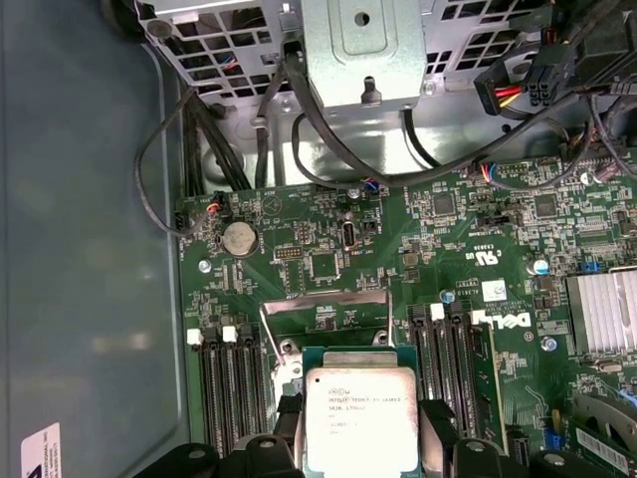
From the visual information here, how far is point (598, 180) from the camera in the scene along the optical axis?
22.6cm

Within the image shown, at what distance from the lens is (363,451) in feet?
0.462

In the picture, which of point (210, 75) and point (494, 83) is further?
point (210, 75)

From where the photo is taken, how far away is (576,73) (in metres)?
0.172

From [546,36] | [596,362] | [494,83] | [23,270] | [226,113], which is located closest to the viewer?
[23,270]

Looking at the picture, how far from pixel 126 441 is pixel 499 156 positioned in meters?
0.253

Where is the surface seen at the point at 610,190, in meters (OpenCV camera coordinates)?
(0.170, -0.031, 0.226)

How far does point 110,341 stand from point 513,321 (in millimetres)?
209

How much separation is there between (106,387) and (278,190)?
137 millimetres

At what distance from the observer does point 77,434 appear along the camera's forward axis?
14.3cm

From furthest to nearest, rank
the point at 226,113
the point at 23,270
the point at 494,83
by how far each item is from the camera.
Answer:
the point at 226,113, the point at 494,83, the point at 23,270

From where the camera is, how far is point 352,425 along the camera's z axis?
5.65 inches

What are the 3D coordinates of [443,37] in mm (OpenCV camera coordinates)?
(67, -110, 208)

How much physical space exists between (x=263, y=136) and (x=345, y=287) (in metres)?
0.112

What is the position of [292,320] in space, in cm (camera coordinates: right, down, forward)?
(-1.6, 4.5, 23.3)

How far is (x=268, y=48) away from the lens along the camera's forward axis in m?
0.204

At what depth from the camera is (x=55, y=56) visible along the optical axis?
0.152 m

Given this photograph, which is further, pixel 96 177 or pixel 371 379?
pixel 96 177

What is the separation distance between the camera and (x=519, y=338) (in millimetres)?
223

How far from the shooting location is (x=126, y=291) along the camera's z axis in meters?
0.186

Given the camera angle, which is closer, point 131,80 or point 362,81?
point 362,81

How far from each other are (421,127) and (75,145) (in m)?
0.191

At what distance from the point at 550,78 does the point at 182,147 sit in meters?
0.213
